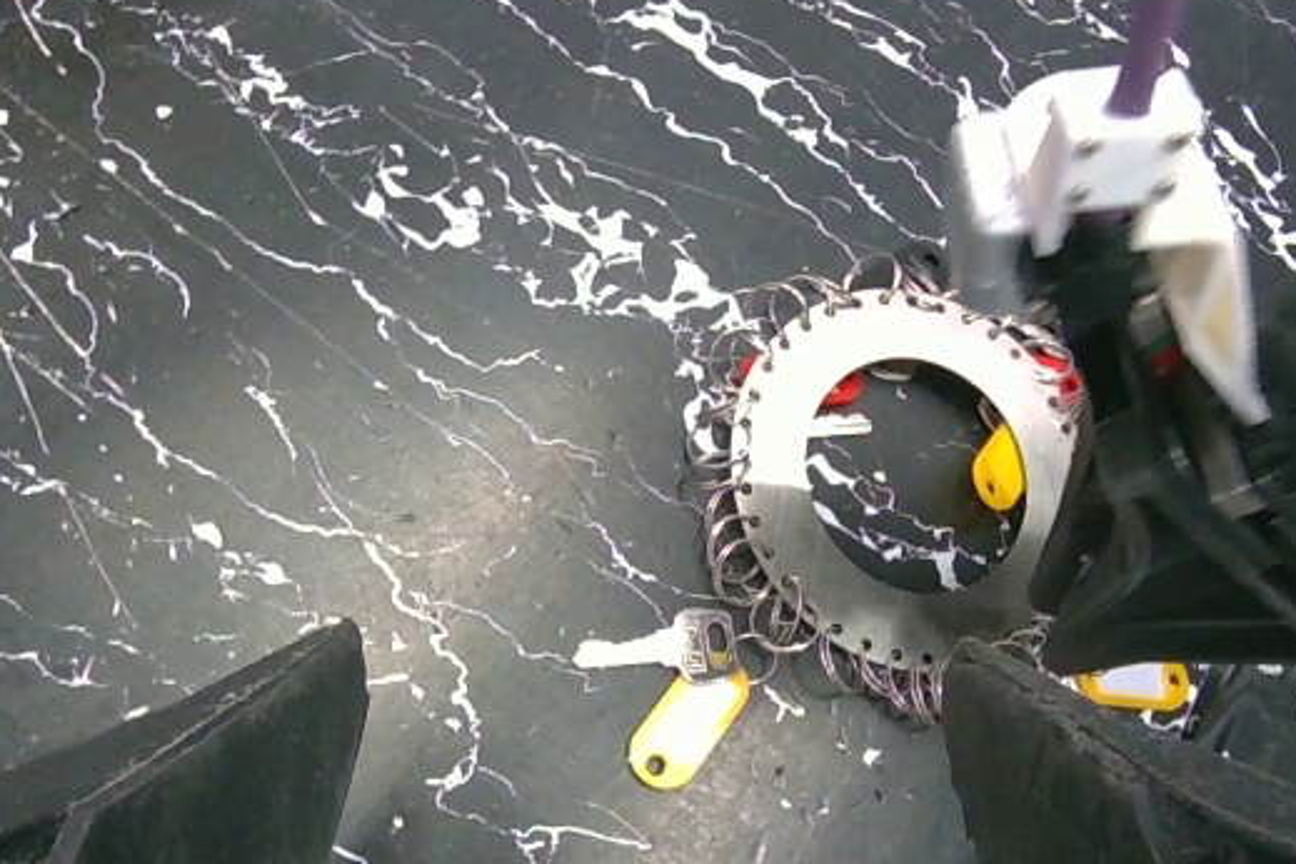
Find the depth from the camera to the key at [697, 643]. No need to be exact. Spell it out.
Three hundred fifteen millimetres
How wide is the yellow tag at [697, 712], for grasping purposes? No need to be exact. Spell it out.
Twenty-three millimetres
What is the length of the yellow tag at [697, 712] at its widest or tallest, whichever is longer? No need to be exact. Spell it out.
Thirty-nine millimetres
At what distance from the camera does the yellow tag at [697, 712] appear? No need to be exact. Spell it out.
Three hundred nine millimetres
